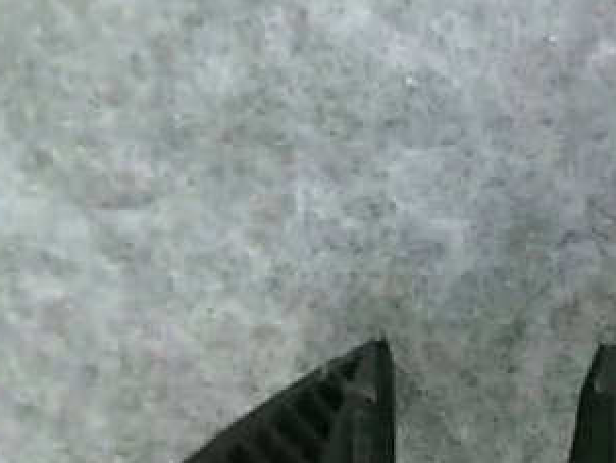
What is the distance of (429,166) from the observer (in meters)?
0.129

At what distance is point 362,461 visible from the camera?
11.0 cm

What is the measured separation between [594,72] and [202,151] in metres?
0.056

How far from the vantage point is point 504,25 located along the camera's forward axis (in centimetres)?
12.7

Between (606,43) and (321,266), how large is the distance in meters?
0.052

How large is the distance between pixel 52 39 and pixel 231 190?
3.0 cm

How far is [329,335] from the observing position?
0.428 feet

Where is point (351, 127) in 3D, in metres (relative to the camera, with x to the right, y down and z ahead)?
(0.006, -0.014, 0.128)

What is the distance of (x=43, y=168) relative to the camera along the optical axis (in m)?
0.127

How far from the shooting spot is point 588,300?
0.131 metres

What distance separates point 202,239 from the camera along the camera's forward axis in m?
0.129

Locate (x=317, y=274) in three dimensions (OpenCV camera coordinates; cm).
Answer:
(0.1, 0.6, 13.0)

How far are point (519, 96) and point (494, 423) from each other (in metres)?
0.047

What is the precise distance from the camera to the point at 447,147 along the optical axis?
0.421ft

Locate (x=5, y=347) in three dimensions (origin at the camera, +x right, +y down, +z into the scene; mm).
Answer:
(-39, 15, 130)

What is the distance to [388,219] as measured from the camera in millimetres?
129

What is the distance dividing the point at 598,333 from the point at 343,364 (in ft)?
0.133

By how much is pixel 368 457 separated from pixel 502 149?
47mm
